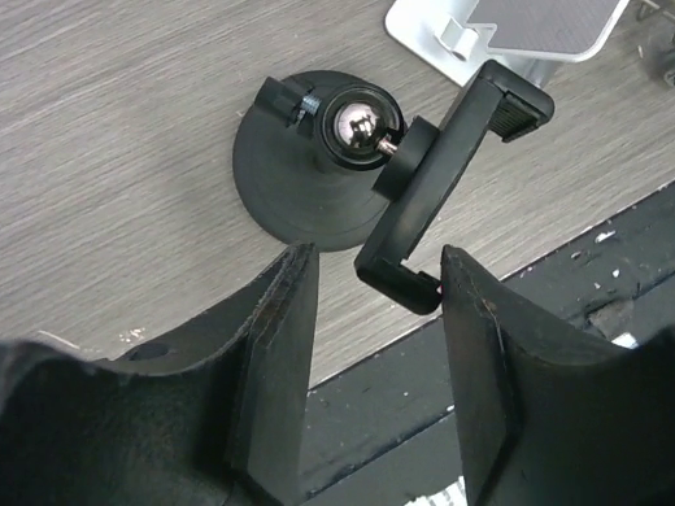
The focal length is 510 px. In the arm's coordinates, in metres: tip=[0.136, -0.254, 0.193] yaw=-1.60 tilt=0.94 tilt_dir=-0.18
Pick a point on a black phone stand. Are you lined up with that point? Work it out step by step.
Black phone stand: pixel (362, 149)
Where the gripper would land if it went straight down: (378, 259)
Offset right in the picture ≈ -0.004 m
Offset up in the picture ≈ 0.032 m
Picture right, in the arm's axes = (cos(yaw), sin(yaw)) = (cos(-1.60), sin(-1.60)) = (-0.029, -1.000)
Picture up, in the arm's axes = (-sin(yaw), cos(yaw)) = (1.000, -0.029)
Move = offset right · picture right + offset up · picture up = -0.004 · (-0.029, -1.000) + 0.032 · (1.000, -0.029) = (0.032, 0.003) m
Goal = tip + move = (0.136, -0.254) + (0.032, 0.003) = (0.168, -0.251) m
Length of the move = √(0.032² + 0.003²) = 0.032 m
Lined up (within 0.02 m)? 0.032 ≥ 0.02, so no
